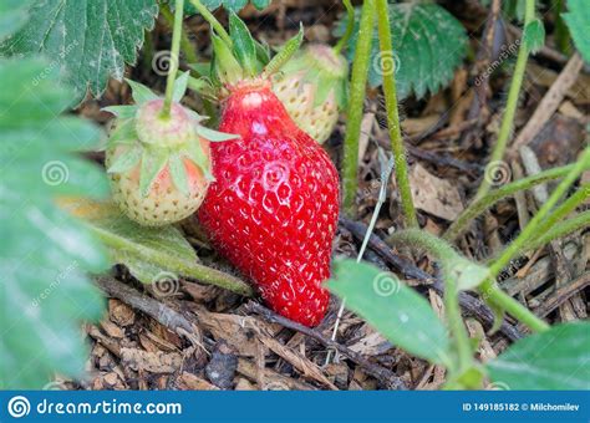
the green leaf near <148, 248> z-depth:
28.5 centimetres
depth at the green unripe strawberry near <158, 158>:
27.2 centimetres
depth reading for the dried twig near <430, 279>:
30.3 centimetres
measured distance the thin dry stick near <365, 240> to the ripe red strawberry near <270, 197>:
3.1 centimetres
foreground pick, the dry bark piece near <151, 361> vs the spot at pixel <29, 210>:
the spot at pixel <29, 210>
